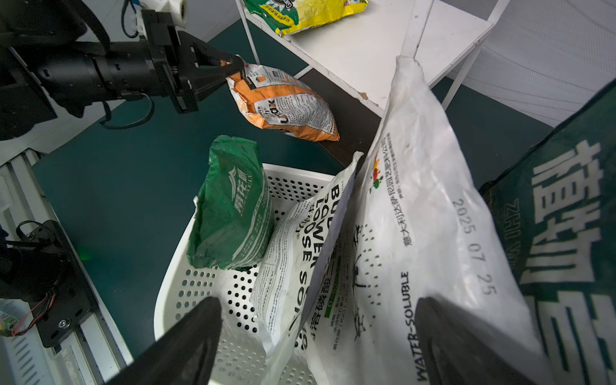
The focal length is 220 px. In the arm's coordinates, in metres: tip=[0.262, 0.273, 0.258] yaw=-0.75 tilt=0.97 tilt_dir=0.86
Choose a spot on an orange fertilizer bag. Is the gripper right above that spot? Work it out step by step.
Orange fertilizer bag: at (279, 103)
Going straight down, the gripper lands at: (319, 314)
Gap right in the image ~ -0.055 m
Gap up in the image ~ 0.240 m
Image right, in the arm's axes = (cos(yaw), sin(yaw)) = (cos(-0.75), sin(-0.75)) = (0.732, -0.682)
Image up, in the arm's axes = (-sin(yaw), cos(yaw)) = (0.682, 0.732)
Move = gap right * image right + gap up * image up = -0.055 * (0.732, -0.682) + 0.240 * (0.682, 0.732) = (0.123, 0.213) m
Target = tip + move = (0.262, 0.273) + (0.123, 0.213) = (0.385, 0.486) m
Length of the move = sqrt(0.123**2 + 0.213**2) = 0.246 m
Lined up (within 0.02 m)? 0.246 >= 0.02, so no
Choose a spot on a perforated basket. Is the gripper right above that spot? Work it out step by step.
Perforated basket: at (189, 284)
Going straight down, the gripper lands at: (319, 314)
Gap right in the image ~ -0.174 m
Gap up in the image ~ 0.032 m
Image right, in the arm's axes = (cos(yaw), sin(yaw)) = (cos(-0.75), sin(-0.75)) = (0.732, -0.682)
Image up, in the arm's axes = (-sin(yaw), cos(yaw)) = (0.682, 0.732)
Move = gap right * image right + gap up * image up = -0.174 * (0.732, -0.682) + 0.032 * (0.682, 0.732) = (-0.106, 0.142) m
Target = tip + move = (0.262, 0.273) + (-0.106, 0.142) = (0.156, 0.415) m
Length of the move = sqrt((-0.106)**2 + 0.142**2) = 0.177 m
Lined up (within 0.02 m)? 0.177 >= 0.02, so no
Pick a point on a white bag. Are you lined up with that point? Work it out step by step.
White bag: at (418, 246)
Going straight down, the gripper lands at: (319, 314)
Gap right in the image ~ 0.051 m
Gap up in the image ~ 0.027 m
Image right, in the arm's axes = (cos(yaw), sin(yaw)) = (cos(-0.75), sin(-0.75)) = (0.732, -0.682)
Image up, in the arm's axes = (-sin(yaw), cos(yaw)) = (0.682, 0.732)
Move = gap right * image right + gap up * image up = 0.051 * (0.732, -0.682) + 0.027 * (0.682, 0.732) = (0.056, -0.015) m
Target = tip + move = (0.262, 0.273) + (0.056, -0.015) = (0.318, 0.258) m
Length of the move = sqrt(0.056**2 + (-0.015)**2) = 0.058 m
Lined up (within 0.02 m)? 0.058 >= 0.02, so no
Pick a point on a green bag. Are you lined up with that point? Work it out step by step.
Green bag: at (234, 217)
Going straight down, the gripper lands at: (319, 314)
Gap right in the image ~ -0.083 m
Gap up in the image ~ 0.077 m
Image right, in the arm's axes = (cos(yaw), sin(yaw)) = (cos(-0.75), sin(-0.75)) = (0.732, -0.682)
Image up, in the arm's axes = (-sin(yaw), cos(yaw)) = (0.682, 0.732)
Move = gap right * image right + gap up * image up = -0.083 * (0.732, -0.682) + 0.077 * (0.682, 0.732) = (-0.008, 0.113) m
Target = tip + move = (0.262, 0.273) + (-0.008, 0.113) = (0.254, 0.386) m
Length of the move = sqrt((-0.008)**2 + 0.113**2) = 0.113 m
Lined up (within 0.02 m)? 0.113 >= 0.02, so no
